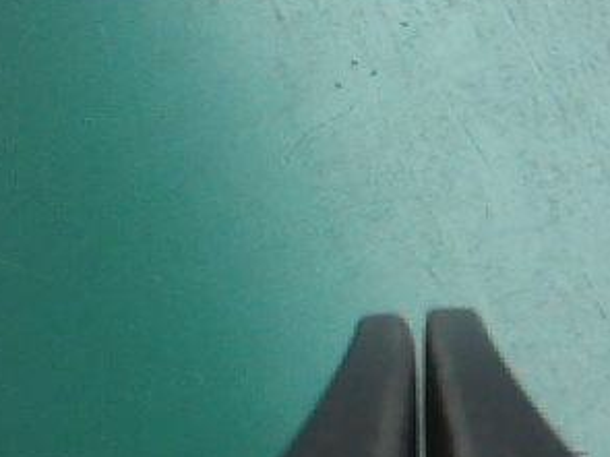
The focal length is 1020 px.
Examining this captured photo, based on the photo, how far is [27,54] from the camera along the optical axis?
1.591 feet

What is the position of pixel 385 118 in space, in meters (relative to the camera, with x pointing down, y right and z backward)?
(-0.047, 0.035, -0.439)

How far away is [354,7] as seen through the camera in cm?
46.4

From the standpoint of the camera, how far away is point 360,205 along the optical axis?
0.425 m

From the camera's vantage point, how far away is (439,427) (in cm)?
9.6

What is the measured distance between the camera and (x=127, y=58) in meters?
0.475

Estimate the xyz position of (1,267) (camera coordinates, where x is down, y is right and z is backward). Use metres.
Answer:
(0.015, -0.125, -0.446)

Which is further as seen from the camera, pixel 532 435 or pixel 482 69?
pixel 482 69

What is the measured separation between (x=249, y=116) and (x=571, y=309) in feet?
0.531

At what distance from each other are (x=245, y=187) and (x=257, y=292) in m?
0.047

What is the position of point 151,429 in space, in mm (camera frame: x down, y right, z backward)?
(75, -57, -407)

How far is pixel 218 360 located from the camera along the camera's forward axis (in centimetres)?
41.2

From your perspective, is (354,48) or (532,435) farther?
(354,48)

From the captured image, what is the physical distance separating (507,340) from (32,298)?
19.3 cm

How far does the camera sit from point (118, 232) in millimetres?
441

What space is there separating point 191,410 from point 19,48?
195 mm

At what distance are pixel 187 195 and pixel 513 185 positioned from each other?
0.453ft

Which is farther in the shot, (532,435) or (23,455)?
(23,455)

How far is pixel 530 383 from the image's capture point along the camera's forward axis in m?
0.385

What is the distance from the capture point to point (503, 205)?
41.4cm

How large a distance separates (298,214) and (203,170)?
4.8 cm
